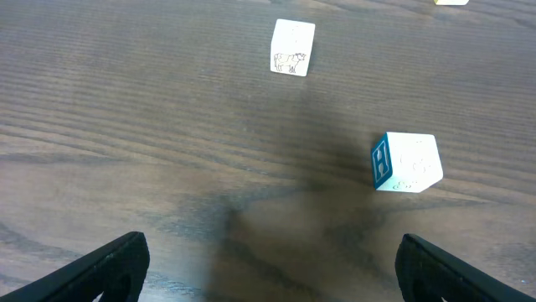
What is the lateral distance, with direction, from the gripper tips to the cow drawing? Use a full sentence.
Lining my fingers up with the cow drawing takes a sideways move of 1.1 centimeters right.
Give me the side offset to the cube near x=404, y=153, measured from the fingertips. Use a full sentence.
Relative to the jaws, the side-to-side position of the cube near x=404, y=153 is 8.3 centimeters right.
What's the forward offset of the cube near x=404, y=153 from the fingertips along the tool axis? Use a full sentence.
Along the gripper's pointing direction, the cube near x=404, y=153 lies ahead of the fingertips by 7.7 centimeters.
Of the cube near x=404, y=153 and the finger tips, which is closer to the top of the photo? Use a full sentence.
The cube near x=404, y=153 is nearer the top of the photo than the finger tips.
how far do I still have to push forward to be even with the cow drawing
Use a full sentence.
Along the tool axis, the cow drawing sits beyond the tool tip by 15.3 centimeters.
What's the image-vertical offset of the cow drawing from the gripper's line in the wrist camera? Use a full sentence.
In the wrist camera image, the vertical offset of the cow drawing from the gripper's pointing line is 4.3 centimeters up.
